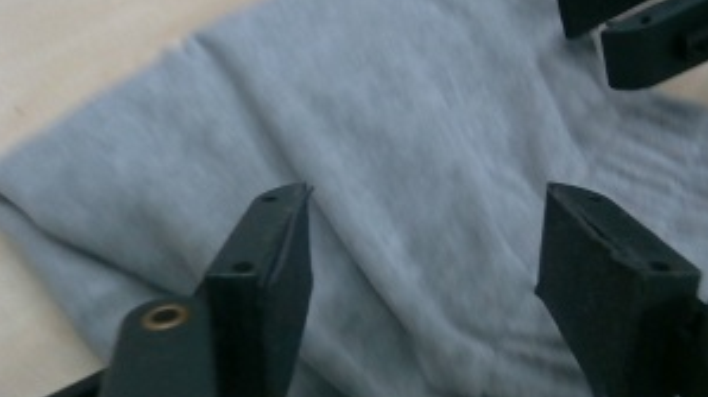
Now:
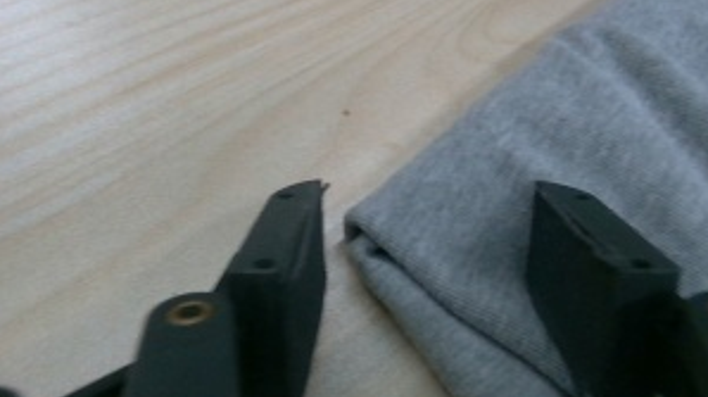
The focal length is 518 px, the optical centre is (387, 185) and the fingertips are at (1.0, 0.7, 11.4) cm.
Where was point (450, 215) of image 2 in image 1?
[75, 177]
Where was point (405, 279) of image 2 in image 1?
[23, 220]
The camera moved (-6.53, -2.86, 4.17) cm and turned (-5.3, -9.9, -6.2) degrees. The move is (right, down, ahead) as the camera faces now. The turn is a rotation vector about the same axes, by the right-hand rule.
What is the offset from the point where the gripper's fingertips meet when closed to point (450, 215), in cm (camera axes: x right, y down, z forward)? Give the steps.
Match in image 1: (75, 177)
Lens distortion: small
Corrected for the turn = (75, 177) rotated by (5.3, 9.9, 6.2) degrees = (189, 105)
Parallax in x = 189 − 450 = -261 px
Pixels from centre = 189 − 387 = -198 px
Depth = (focal length × move right − pixels from centre × move ahead) ÷ parallax = (518 × (-6.53) − (-198) × 4.17) ÷ (-261) = (-3382.54 − (-825.66)) ÷ (-261) = -2556.88 ÷ (-261) = 9.8 cm
Right of the camera = (x − centre x) × depth ÷ focal length = (450 − 387) × 9.8 ÷ 518 = 1.2 cm
Down from the camera = (y − centre y) × depth ÷ focal length = (215 − 185) × 9.8 ÷ 518 = 0.6 cm
Offset = (right, down, depth) − fingertips = (1.2, 0.6, 9.8) − (1.0, 0.7, 11.4) = (0.2, -0.1, -1.6) cm
If I closed now, would that point be between the fingertips? yes
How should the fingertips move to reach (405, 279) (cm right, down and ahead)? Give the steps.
Match in image 1: (23, 220)
Lens distortion: small
Corrected for the turn = (23, 220) rotated by (5.3, 9.9, 6.2) degrees = (144, 140)
Parallax in x = 144 − 405 = -261 px
Pixels from centre = 144 − 387 = -243 px
Depth = (focal length × move right − pixels from centre × move ahead) ÷ parallax = (518 × (-6.53) − (-243) × 4.17) ÷ (-261) = (-3382.54 − (-1013.31)) ÷ (-261) = -2369.23 ÷ (-261) = 9.1 cm
Right of the camera = (x − centre x) × depth ÷ focal length = (405 − 387) × 9.1 ÷ 518 = 0.3 cm
Down from the camera = (y − centre y) × depth ÷ focal length = (279 − 185) × 9.1 ÷ 518 = 1.7 cm
Offset = (right, down, depth) − fingertips = (0.3, 1.7, 9.1) − (1.0, 0.7, 11.4) = (-0.7, 1.0, -2.3) cm
If I closed now, would that point be between the fingertips? yes
